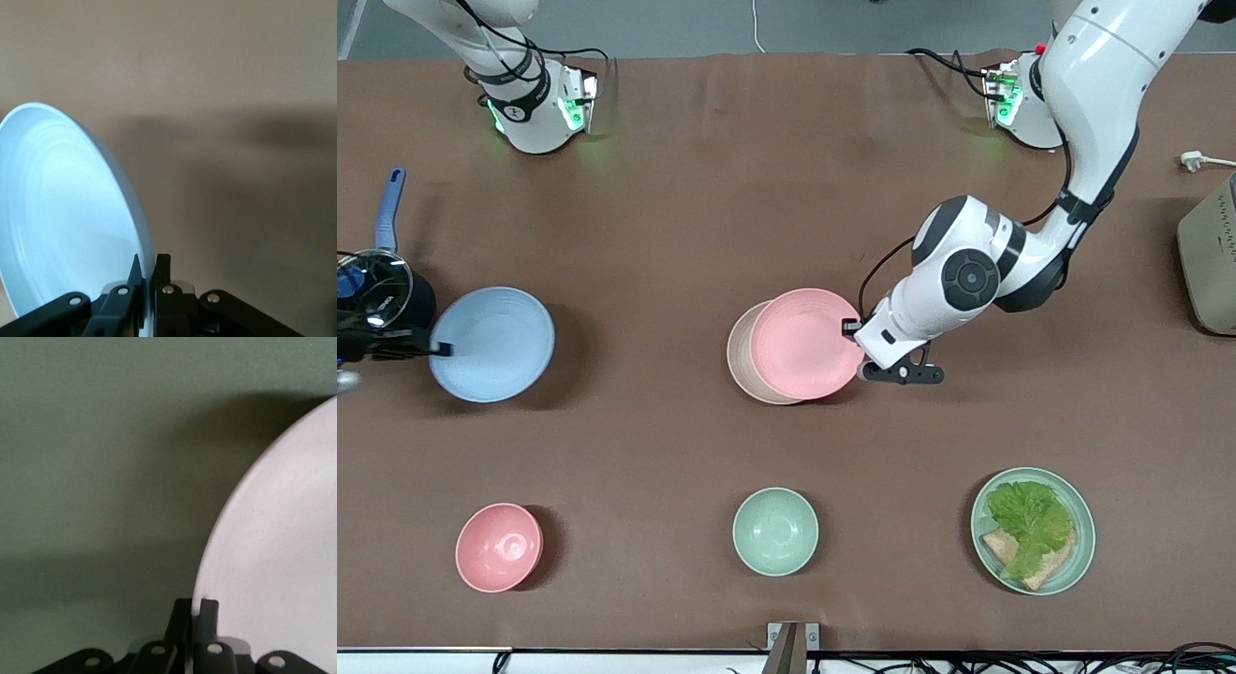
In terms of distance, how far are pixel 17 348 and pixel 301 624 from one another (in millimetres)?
192

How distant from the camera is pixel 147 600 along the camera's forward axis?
0.772 ft

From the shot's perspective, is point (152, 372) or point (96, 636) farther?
point (96, 636)

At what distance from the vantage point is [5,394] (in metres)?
0.191

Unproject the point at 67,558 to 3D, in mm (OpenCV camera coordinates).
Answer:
(-56, 30, 221)

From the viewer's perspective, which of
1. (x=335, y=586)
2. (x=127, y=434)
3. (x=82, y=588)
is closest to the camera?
(x=335, y=586)

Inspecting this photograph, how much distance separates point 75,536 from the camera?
0.713ft

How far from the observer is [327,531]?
0.170 metres

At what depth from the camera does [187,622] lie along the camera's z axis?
14.4 cm

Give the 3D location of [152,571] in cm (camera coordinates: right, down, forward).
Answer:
(-0.9, 3.9, 22.9)

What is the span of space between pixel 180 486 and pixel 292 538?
73 mm

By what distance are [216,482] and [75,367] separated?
9.4 centimetres

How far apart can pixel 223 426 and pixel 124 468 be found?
0.059 m

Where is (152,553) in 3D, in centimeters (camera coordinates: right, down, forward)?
(-0.9, 2.8, 22.6)

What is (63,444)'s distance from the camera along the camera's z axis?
20.1 cm

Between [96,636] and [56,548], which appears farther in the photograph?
[96,636]

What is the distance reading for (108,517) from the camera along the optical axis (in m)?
0.216

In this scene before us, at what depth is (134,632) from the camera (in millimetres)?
241

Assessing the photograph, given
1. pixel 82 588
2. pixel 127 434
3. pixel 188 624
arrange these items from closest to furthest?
pixel 188 624
pixel 127 434
pixel 82 588

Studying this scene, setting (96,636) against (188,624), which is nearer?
(188,624)

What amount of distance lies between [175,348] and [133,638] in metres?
0.173

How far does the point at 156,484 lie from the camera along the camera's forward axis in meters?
0.213
